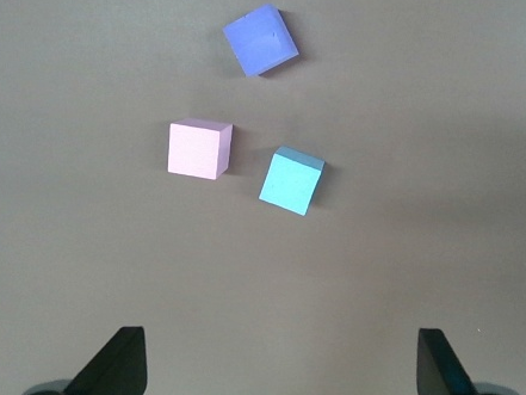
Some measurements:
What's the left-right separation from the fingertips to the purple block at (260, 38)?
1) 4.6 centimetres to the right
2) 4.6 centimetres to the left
2) 4.6 centimetres to the left
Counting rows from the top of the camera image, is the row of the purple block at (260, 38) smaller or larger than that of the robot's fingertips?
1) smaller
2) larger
1) smaller
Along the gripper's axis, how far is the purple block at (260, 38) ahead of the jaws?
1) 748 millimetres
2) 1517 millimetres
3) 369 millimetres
3) 369 millimetres
